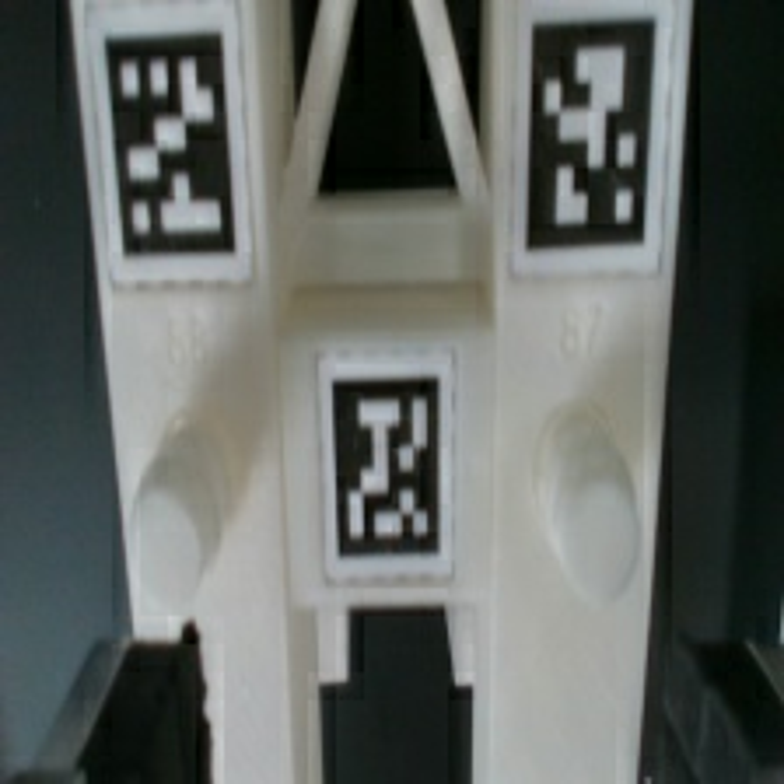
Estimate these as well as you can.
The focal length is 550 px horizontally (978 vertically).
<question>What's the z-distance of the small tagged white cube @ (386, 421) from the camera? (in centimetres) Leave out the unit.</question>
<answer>9.7</answer>
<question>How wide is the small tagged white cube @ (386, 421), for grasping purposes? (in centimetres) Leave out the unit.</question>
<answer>2.3</answer>
